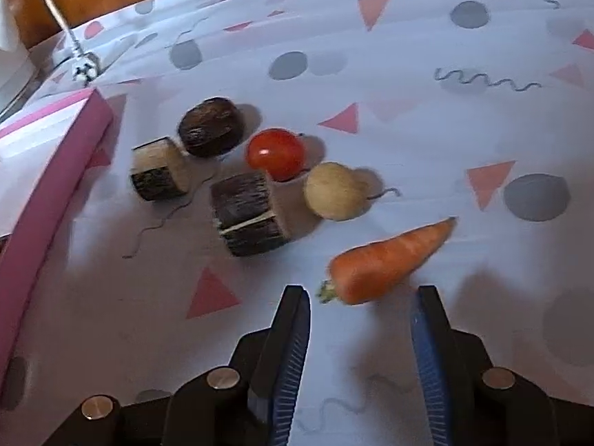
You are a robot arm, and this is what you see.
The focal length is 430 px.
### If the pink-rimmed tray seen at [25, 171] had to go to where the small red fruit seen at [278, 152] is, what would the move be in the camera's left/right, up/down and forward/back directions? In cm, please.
24.4 cm right, 0.5 cm up, 7.0 cm back

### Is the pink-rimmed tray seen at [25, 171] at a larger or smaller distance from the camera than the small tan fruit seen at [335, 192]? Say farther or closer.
farther

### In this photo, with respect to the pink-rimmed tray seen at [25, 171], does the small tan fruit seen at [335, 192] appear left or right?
right

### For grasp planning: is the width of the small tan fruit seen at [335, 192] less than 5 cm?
yes

